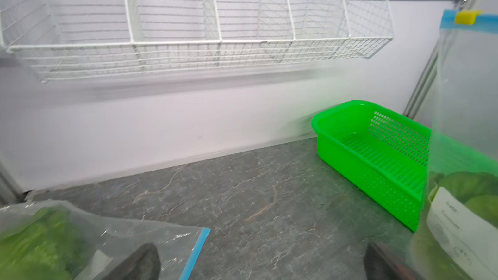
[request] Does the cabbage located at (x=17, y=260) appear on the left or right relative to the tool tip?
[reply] Pretty sure it's left.
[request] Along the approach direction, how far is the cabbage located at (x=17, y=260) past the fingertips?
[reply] 11.5cm.
